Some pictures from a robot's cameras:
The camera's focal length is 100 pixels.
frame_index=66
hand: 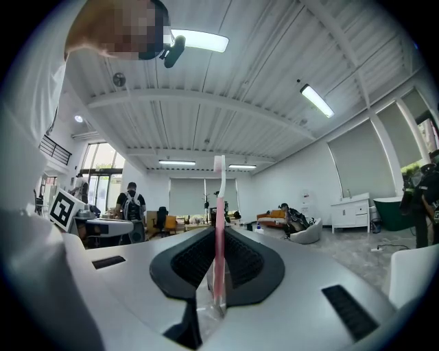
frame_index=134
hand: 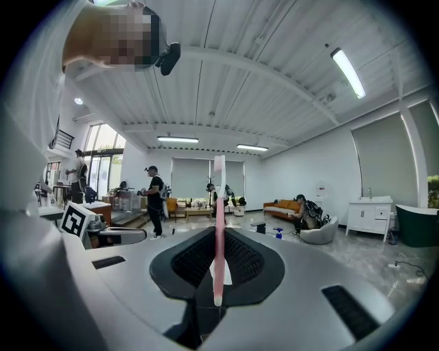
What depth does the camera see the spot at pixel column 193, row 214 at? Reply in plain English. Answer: Measured from the camera, the spot at pixel column 193, row 214 is 3.5 m away.
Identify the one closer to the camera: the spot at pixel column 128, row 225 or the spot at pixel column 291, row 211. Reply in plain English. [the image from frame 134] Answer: Checking the spot at pixel column 128, row 225 against the spot at pixel column 291, row 211, the one with less depth is the spot at pixel column 128, row 225.
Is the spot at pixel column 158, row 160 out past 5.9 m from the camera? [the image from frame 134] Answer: No
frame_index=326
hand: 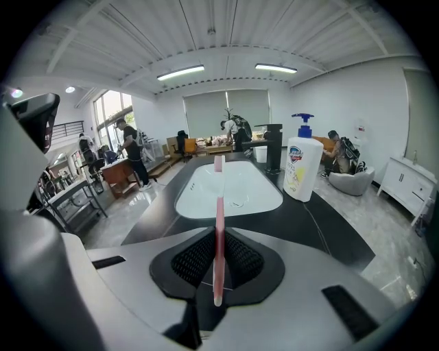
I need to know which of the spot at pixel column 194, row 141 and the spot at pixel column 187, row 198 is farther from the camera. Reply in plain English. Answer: From the camera's viewpoint, the farther of the spot at pixel column 194, row 141 and the spot at pixel column 187, row 198 is the spot at pixel column 194, row 141.
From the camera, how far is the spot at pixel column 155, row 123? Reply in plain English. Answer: In camera coordinates, the spot at pixel column 155, row 123 has a depth of 3.7 m.
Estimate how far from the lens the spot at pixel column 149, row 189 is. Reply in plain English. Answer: The spot at pixel column 149, row 189 sits 2.1 m from the camera.
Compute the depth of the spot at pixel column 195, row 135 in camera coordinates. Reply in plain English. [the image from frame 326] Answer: The spot at pixel column 195, row 135 is at a depth of 4.1 m.
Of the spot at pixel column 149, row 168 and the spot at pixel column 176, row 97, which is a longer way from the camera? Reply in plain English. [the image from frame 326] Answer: Comparing the spot at pixel column 149, row 168 with the spot at pixel column 176, row 97, the object at greater depth is the spot at pixel column 176, row 97.
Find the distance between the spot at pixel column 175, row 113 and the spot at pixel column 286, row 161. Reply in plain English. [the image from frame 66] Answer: A straight line from the spot at pixel column 175, row 113 to the spot at pixel column 286, row 161 would be 4.1 m long.
